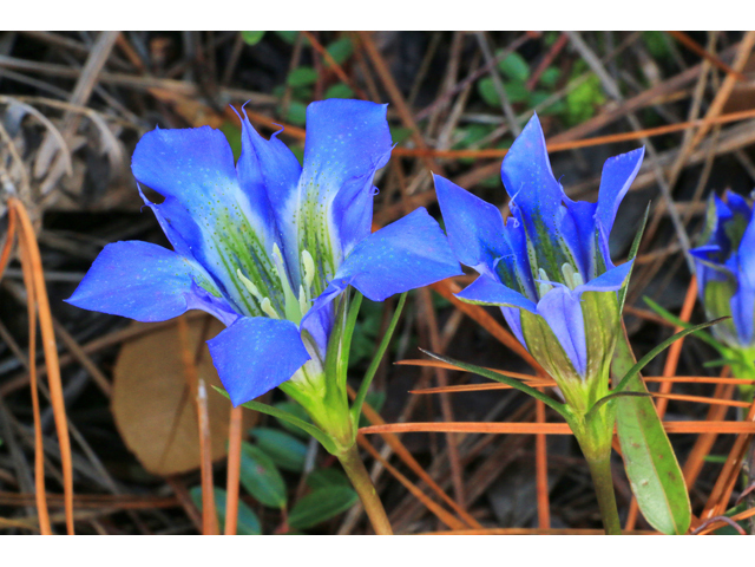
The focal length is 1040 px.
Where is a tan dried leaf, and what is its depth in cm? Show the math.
Location: (169, 399)
Edge pixels: (165, 327), (171, 474)
Apparent span = √((171 − 165)² + (474 − 327)²) = 147 px
True span ≈ 2.7 cm
Depth = focal length × true span ÷ apparent span = 1040 × 2.7 ÷ 147 = 19.1 cm
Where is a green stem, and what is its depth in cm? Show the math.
Location: (366, 490)
Edge pixels: (346, 450), (386, 534)
Apparent span = √((386 − 346)² + (534 − 450)²) = 93 px
True span ≈ 1.2 cm
Depth = focal length × true span ÷ apparent span = 1040 × 1.2 ÷ 93 = 13.4 cm
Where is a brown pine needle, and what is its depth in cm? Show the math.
Location: (48, 349)
Edge pixels: (18, 200), (72, 533)
Apparent span = √((72 − 18)² + (533 − 200)²) = 337 px
True span ≈ 5.2 cm
Depth = focal length × true span ÷ apparent span = 1040 × 5.2 ÷ 337 = 16.0 cm
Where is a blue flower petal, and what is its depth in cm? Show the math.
Location: (209, 209)
Edge pixels: (157, 129), (273, 299)
Apparent span = √((273 − 157)² + (299 − 129)²) = 206 px
True span ≈ 2.6 cm
Depth = focal length × true span ÷ apparent span = 1040 × 2.6 ÷ 206 = 13.1 cm
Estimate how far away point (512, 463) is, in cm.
19.8
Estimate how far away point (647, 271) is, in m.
0.214
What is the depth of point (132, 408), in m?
0.192
